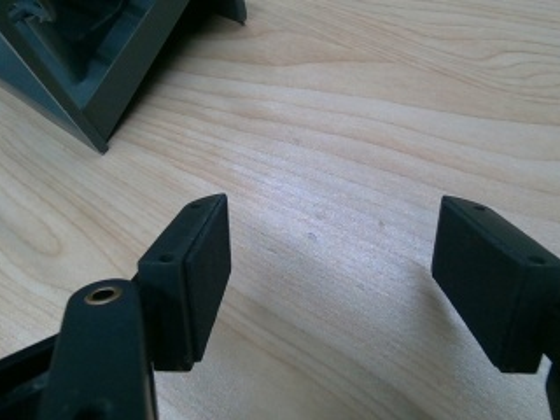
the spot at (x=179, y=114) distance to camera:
161 mm
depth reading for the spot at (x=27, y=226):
144 mm
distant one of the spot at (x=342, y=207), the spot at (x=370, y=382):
The spot at (x=342, y=207)
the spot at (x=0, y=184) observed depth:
156 mm
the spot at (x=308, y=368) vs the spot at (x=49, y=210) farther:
The spot at (x=49, y=210)
